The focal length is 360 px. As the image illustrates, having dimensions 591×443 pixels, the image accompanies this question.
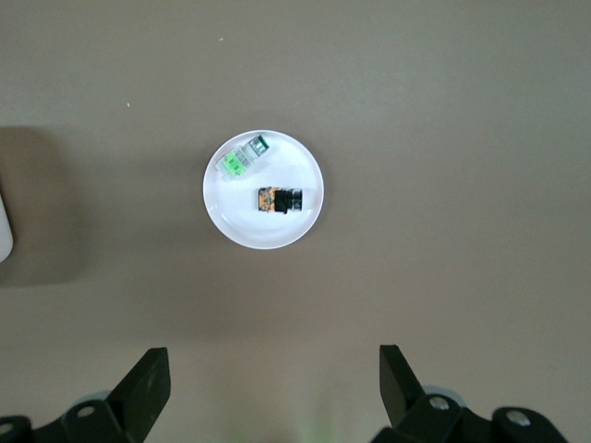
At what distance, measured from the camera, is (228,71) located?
51.7cm

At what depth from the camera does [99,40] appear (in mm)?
503

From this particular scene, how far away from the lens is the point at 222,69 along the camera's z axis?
1.694ft

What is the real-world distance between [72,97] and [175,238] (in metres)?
0.257

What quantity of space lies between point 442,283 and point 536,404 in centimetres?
33.1

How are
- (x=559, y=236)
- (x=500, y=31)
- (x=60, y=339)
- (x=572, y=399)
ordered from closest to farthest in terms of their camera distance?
(x=500, y=31) < (x=559, y=236) < (x=60, y=339) < (x=572, y=399)

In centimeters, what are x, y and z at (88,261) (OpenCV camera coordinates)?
(-34.9, 6.4, 59.1)

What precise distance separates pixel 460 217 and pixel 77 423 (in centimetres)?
58.5

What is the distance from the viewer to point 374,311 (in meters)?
0.623

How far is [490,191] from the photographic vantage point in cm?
56.9

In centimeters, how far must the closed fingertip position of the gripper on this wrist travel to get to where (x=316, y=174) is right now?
41.0

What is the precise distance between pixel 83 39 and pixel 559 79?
0.695 meters

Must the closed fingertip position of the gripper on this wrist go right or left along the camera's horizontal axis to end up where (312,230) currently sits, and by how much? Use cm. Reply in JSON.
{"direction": "right", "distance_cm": 3.5}

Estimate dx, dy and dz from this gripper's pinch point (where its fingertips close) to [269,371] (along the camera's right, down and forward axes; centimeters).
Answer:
(-4.1, 21.2, 48.8)

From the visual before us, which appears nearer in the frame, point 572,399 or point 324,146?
point 324,146

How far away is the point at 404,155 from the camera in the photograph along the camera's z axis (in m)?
0.552

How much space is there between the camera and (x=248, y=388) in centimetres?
66.1

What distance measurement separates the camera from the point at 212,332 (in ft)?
2.065

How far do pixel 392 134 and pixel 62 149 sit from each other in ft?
1.660

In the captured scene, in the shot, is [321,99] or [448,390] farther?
[448,390]

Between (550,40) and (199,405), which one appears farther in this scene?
(199,405)

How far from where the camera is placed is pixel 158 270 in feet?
1.960

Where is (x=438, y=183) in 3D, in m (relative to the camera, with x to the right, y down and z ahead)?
(0.222, -0.063, 0.564)

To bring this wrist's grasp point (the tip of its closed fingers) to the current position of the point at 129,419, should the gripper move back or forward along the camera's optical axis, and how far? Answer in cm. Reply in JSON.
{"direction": "back", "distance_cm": 4.9}

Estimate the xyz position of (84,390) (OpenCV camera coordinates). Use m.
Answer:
(-0.396, 0.312, 0.658)

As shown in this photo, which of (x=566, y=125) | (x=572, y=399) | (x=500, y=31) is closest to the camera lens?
(x=500, y=31)

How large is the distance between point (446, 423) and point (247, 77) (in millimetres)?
514
